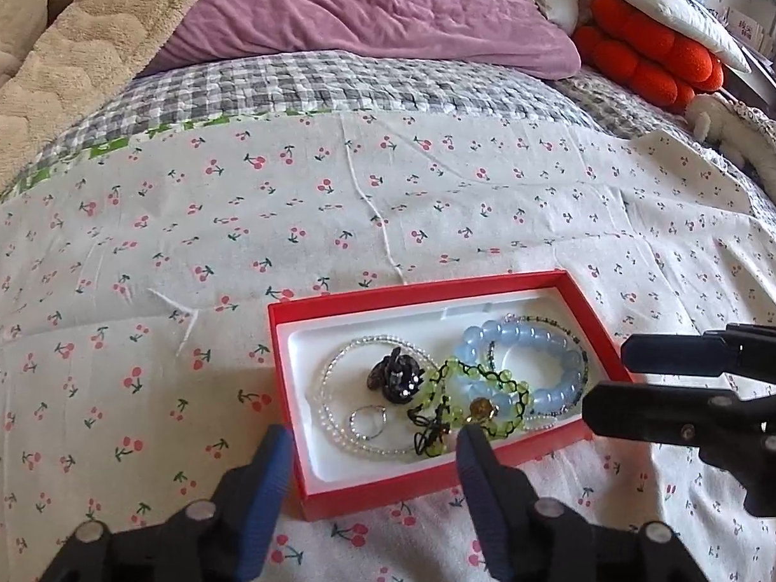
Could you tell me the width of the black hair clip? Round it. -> 0.02 m.
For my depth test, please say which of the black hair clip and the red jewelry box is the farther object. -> The black hair clip.
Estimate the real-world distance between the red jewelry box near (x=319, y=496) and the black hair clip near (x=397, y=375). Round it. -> 0.06 m.
